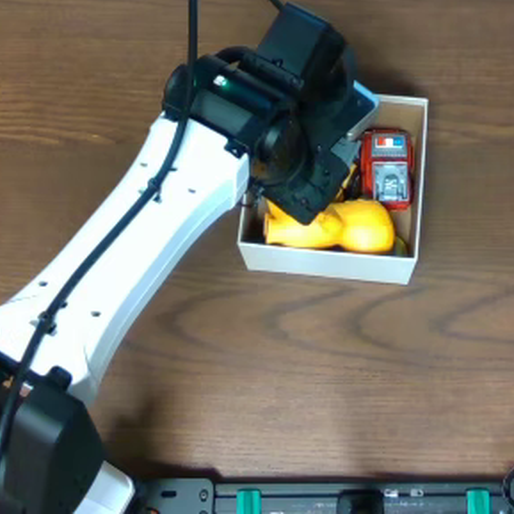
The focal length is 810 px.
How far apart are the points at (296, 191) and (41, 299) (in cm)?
28.5
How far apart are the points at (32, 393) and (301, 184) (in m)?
0.317
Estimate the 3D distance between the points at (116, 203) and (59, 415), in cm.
12.6
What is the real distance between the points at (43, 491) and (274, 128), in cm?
25.0
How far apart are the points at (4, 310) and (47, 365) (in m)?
0.040
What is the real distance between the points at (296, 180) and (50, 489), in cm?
31.3
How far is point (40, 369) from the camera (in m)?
0.415
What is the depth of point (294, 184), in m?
0.664
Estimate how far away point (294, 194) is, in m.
0.688
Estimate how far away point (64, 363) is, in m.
0.418
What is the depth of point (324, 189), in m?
0.682
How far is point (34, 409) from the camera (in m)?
0.401
